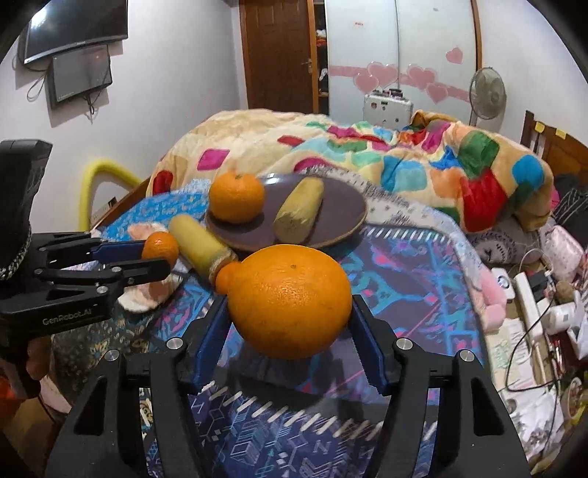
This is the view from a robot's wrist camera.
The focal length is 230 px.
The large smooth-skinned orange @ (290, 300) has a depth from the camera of 4 inches.
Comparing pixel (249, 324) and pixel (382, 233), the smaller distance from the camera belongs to pixel (249, 324).
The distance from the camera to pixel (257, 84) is 87 inches.
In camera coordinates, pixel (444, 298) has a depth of 6 inches.
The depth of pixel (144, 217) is 12 inches.
